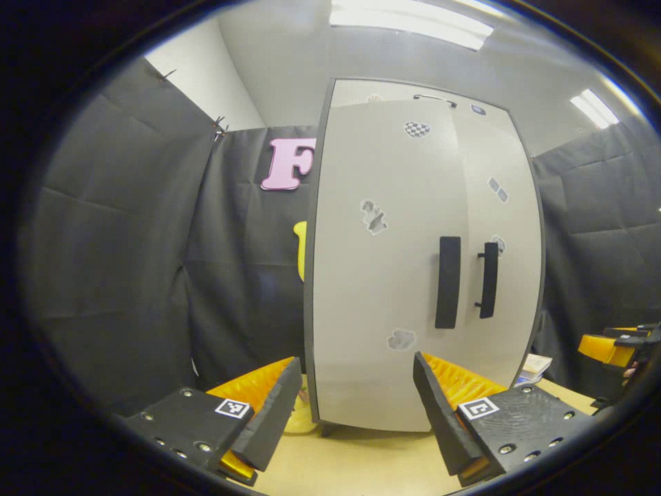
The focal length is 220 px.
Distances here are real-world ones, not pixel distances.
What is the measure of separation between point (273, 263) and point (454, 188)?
2.515ft

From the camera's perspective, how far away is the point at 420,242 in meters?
0.351

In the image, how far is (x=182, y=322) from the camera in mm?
717

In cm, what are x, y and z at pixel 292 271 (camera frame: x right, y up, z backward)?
(-15.8, -10.9, -90.6)

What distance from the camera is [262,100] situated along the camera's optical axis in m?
1.894

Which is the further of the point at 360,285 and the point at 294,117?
the point at 294,117

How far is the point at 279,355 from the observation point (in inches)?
33.91

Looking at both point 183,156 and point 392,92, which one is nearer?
point 392,92

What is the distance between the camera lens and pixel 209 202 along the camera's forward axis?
90.4cm

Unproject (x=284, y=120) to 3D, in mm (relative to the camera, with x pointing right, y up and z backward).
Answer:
(-643, 1831, -2333)

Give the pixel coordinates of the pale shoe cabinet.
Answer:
[372, 275]

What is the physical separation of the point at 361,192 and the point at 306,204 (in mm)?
606

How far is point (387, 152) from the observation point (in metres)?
0.379

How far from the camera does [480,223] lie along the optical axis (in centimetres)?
35.6

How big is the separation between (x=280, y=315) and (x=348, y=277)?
62.3cm

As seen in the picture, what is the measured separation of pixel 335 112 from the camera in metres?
0.420

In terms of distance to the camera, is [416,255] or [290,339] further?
[290,339]

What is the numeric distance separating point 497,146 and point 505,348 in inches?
21.86

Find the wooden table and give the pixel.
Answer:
[359,465]
